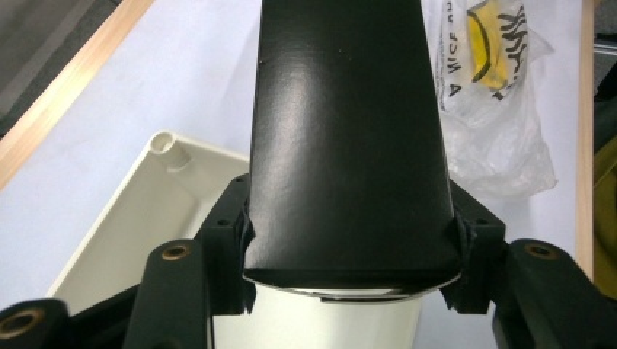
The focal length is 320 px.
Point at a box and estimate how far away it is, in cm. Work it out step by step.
Position in the image: (349, 131)
Endpoints: (251, 151), (444, 151)
Apparent size = 444 − 251 = 193 px
True size ≈ 5.4 cm
Distance = focal length × true size ÷ apparent size = 320 × 5.4 ÷ 193 = 9.0 cm
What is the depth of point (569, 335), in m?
0.048
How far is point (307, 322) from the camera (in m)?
0.237
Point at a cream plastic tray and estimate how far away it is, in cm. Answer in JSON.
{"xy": [146, 197], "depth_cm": 22.4}
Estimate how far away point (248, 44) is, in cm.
36.4
